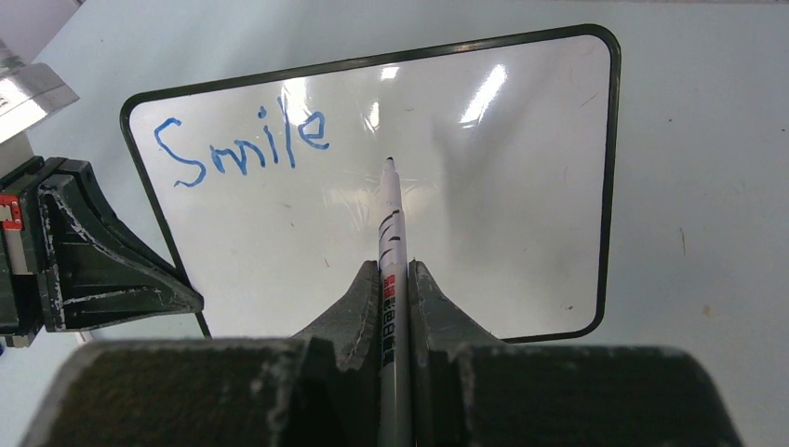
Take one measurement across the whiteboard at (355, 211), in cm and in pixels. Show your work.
Real size ≈ 31.2 cm
Edges: (166, 238), (612, 176)
Size in the image = sqrt((612 - 166)^2 + (238 - 176)^2) = 450 px
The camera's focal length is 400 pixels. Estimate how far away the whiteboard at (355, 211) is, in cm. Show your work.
Depth = focal length * real size / size in the image = 400 * 31.2 / 450 = 27.7 cm
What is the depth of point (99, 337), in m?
0.370
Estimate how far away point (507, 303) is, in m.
0.287
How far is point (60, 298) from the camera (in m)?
0.246
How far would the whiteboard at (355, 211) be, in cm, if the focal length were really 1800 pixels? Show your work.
Depth = focal length * real size / size in the image = 1800 * 31.2 / 450 = 124.8 cm
